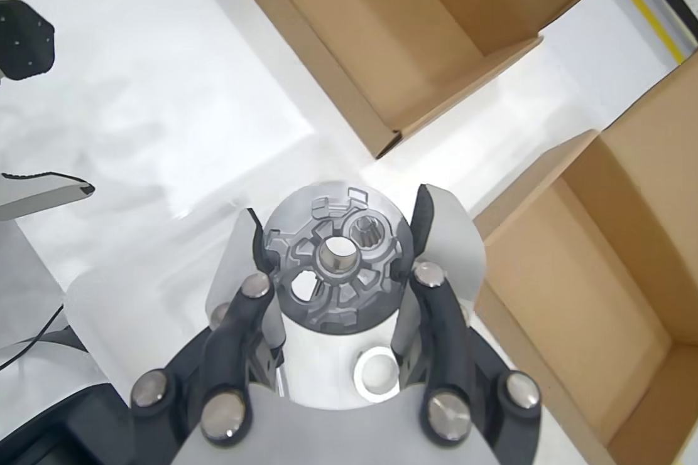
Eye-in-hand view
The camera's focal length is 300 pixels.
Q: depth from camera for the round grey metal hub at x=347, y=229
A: 10.4cm
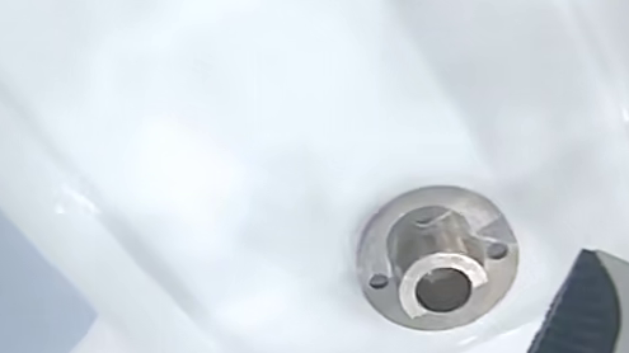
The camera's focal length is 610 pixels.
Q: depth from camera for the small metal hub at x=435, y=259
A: 20.8cm
